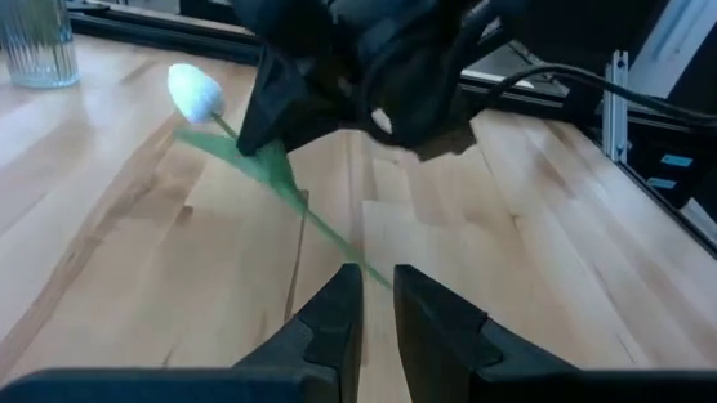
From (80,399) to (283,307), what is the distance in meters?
0.207

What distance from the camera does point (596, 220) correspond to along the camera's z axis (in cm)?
39.2

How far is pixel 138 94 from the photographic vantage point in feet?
1.368

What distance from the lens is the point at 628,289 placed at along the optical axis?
316mm

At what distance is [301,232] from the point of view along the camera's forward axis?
29.3 centimetres

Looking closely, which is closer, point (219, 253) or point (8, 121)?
point (219, 253)

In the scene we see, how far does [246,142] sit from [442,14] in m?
0.129

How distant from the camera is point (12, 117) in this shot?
1.104ft

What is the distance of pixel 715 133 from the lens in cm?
61.1

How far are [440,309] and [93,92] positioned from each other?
1.463 feet

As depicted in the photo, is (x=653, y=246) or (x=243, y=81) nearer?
(x=653, y=246)

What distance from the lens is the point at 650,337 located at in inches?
10.92

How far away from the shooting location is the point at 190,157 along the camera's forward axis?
13.42 inches

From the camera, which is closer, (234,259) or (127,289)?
(127,289)

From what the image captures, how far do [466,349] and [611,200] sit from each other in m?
0.442

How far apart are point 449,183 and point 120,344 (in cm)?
29.5

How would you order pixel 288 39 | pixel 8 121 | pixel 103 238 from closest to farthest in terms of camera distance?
pixel 288 39 → pixel 103 238 → pixel 8 121

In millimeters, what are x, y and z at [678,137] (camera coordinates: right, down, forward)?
(453, -91, 606)

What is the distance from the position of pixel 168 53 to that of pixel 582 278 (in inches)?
20.66

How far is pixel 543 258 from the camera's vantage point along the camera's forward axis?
1.072 feet

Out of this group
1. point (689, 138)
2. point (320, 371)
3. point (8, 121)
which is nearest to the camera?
point (320, 371)

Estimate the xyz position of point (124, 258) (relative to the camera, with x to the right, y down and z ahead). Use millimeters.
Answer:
(-138, 33, 239)

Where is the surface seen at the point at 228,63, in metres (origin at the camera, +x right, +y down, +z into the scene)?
(-0.170, -0.180, 0.539)
